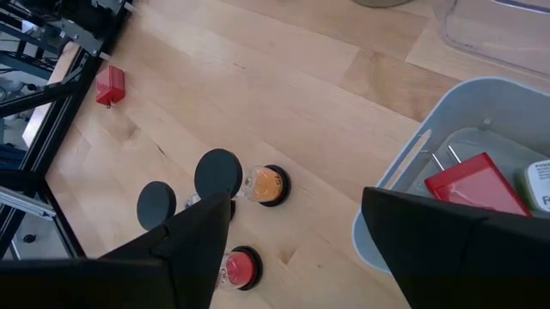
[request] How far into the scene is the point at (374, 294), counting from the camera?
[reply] 0.243m
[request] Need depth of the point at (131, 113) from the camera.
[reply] 0.474m
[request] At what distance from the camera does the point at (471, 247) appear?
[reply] 0.058m
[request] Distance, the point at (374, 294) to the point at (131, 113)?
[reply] 0.448m
